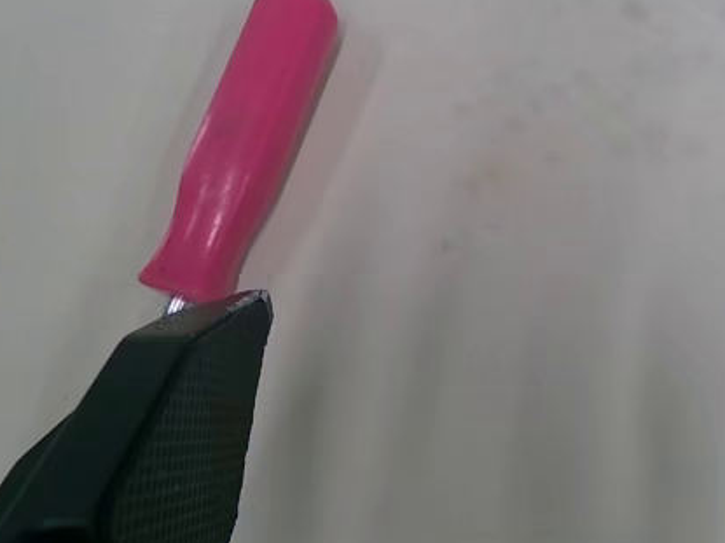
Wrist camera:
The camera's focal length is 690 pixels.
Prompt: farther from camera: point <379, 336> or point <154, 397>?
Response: point <379, 336>

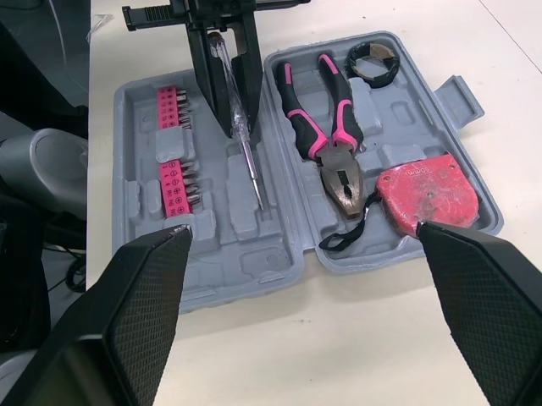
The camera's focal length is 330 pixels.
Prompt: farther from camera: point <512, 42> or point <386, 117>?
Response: point <512, 42>

